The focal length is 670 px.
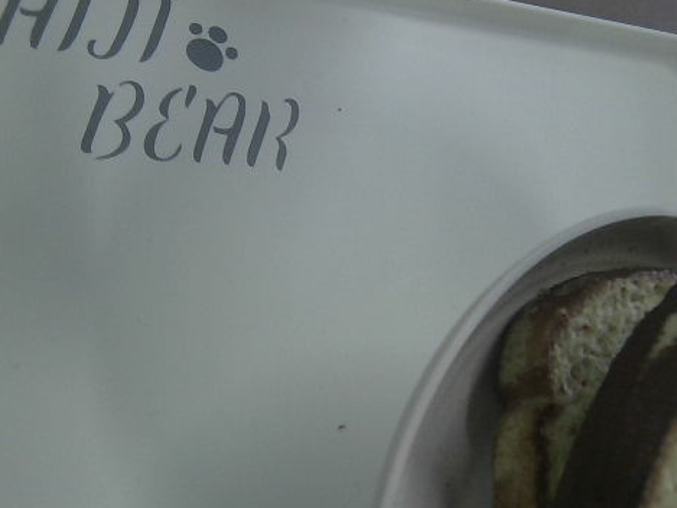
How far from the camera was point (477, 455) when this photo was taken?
186 millimetres

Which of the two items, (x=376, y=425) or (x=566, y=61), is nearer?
(x=376, y=425)

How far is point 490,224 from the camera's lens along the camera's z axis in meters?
0.300

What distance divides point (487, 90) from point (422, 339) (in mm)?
119

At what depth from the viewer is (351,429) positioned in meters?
0.263

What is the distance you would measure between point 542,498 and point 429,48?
0.670ft

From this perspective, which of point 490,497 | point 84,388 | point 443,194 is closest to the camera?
point 490,497

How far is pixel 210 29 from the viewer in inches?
10.36

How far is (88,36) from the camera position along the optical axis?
246mm

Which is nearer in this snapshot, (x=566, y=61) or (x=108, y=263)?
(x=108, y=263)

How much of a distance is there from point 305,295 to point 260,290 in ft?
0.060

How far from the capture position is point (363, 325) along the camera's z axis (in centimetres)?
27.1

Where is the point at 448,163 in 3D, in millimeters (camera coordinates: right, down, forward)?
(48, -40, 296)

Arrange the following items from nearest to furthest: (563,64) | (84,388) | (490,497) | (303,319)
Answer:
(490,497), (84,388), (303,319), (563,64)

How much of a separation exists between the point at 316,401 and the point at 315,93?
125mm

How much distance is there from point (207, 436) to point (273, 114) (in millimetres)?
127

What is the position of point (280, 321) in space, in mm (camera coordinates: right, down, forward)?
(-22, 26, 259)

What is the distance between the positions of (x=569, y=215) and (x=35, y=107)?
0.233 metres

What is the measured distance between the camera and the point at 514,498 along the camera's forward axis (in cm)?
16.4

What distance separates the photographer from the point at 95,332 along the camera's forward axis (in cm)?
23.4

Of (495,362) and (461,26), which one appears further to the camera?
(461,26)

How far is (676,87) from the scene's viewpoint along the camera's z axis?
35.4 centimetres

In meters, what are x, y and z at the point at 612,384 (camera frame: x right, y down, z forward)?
(0.062, 0.030, 0.155)
